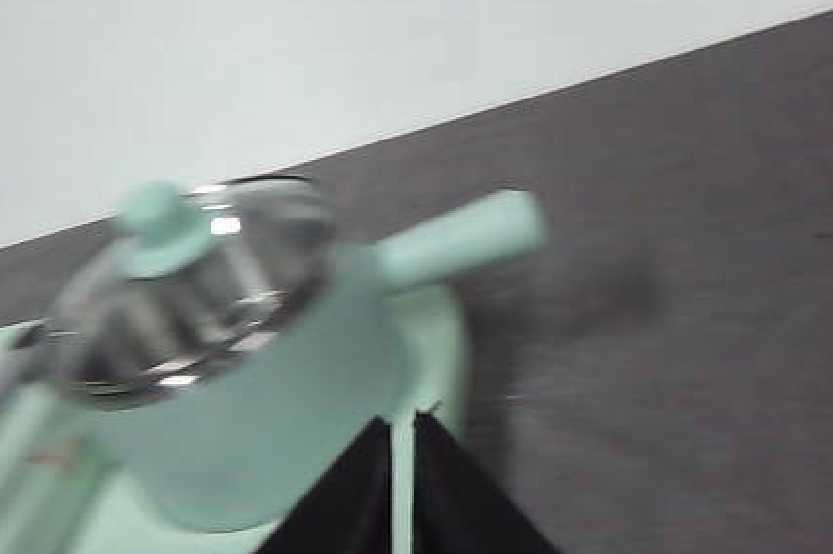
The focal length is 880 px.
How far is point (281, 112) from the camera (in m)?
0.84
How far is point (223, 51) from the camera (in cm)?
81.4
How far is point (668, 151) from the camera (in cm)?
63.0
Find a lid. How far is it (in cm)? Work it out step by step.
Pixel: (207, 272)
Edge pixels: (73, 395), (291, 177)
Span in pixels = sqrt((291 - 73)**2 + (395 - 177)**2) = 308 px
Real span ~ 15.1 cm
Distance from the camera = focal length * real span / span in pixels = 880 * 15.1 / 308 = 43.1 cm
